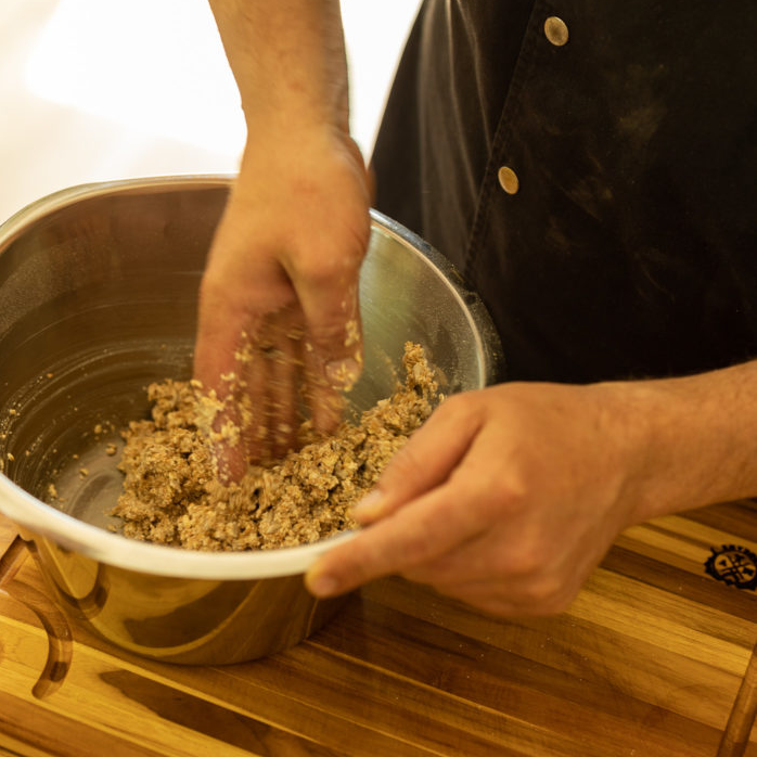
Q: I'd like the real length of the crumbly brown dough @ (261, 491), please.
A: 16.8 cm
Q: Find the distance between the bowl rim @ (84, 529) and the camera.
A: 70.2 cm
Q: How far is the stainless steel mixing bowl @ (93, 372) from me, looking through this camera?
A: 92.7 cm
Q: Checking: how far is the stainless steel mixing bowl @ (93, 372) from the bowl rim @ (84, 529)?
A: 23.5 cm
